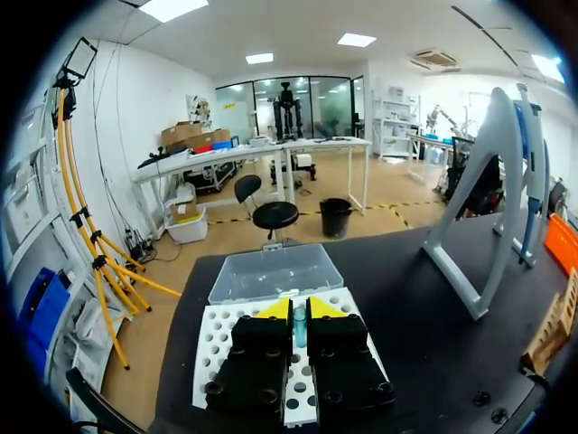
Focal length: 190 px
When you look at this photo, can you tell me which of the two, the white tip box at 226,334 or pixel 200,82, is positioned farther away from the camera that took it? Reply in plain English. Pixel 200,82.
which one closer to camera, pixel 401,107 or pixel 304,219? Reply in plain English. It's pixel 304,219.
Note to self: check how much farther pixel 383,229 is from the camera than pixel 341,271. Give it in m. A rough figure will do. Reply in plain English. Pixel 383,229 is 1.4 metres farther back.
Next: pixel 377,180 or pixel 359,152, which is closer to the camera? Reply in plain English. Pixel 377,180, it seems.
